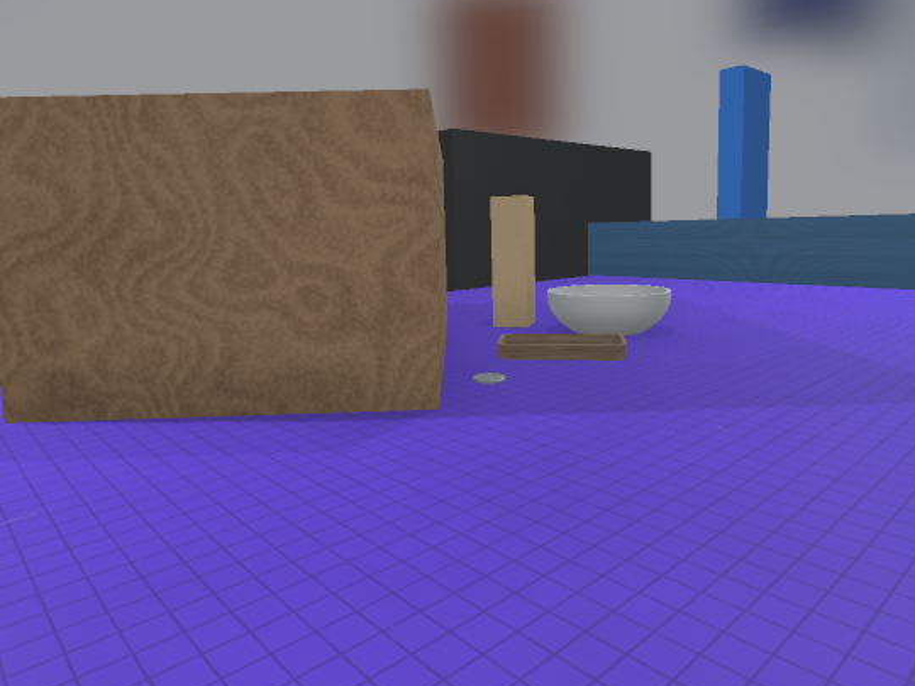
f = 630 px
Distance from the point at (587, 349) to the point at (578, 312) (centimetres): 9.0
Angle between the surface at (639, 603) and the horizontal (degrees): 0
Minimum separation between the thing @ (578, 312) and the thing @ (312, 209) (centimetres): 9.4
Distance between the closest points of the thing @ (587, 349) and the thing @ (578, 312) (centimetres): 3.2
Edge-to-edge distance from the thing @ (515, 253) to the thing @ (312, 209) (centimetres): 4.5
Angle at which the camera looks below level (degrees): 10
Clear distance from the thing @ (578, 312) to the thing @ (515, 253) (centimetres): 2.0
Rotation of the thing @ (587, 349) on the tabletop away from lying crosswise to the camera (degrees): 10
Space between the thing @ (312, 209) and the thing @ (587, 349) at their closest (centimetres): 4.0
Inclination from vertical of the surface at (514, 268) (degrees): 0
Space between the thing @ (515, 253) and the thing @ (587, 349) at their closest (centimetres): 9.4
